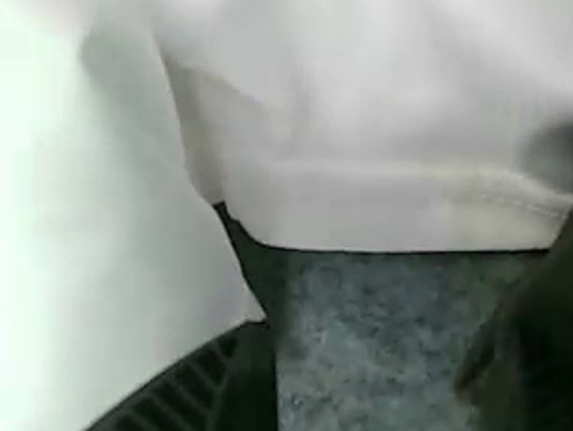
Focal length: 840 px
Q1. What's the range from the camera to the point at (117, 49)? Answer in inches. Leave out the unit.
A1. 4.3

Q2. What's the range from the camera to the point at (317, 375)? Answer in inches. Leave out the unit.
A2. 6.5

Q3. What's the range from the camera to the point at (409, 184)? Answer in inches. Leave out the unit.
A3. 5.9

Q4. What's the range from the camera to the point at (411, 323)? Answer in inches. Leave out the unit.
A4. 6.4

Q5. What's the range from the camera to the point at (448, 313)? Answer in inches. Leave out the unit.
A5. 6.4

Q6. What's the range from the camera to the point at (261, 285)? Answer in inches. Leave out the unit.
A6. 6.4

